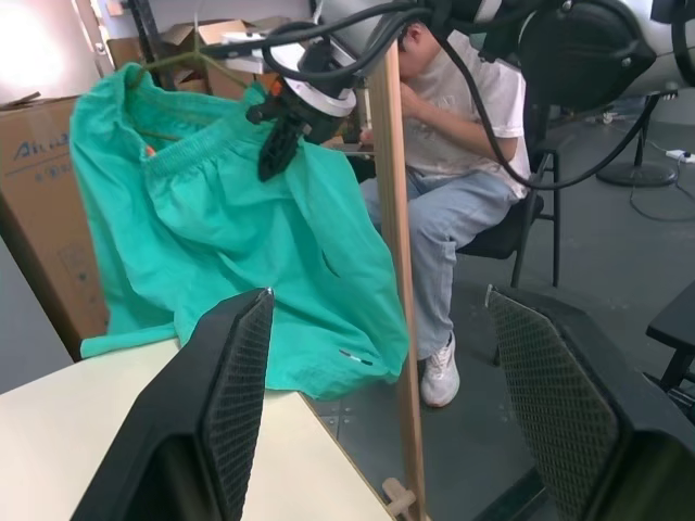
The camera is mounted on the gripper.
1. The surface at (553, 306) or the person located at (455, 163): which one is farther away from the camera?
The person located at (455, 163)
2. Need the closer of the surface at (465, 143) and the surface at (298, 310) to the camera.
The surface at (298, 310)
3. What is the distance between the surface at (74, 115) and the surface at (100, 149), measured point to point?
1.4 inches
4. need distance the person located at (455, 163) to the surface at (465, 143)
3.6 inches
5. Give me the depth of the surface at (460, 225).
46.2 inches
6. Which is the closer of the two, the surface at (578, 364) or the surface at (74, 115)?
The surface at (578, 364)
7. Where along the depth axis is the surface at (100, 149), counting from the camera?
15.4 inches
